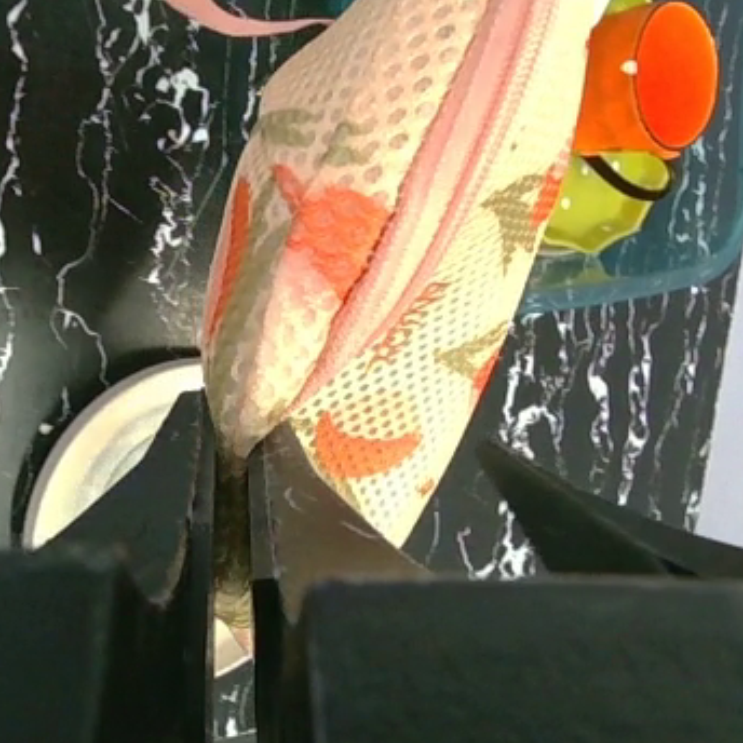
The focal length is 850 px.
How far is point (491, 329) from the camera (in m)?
0.166
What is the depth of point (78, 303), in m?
0.437
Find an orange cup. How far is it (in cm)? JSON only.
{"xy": [653, 59], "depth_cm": 48.8}
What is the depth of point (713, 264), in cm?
58.7
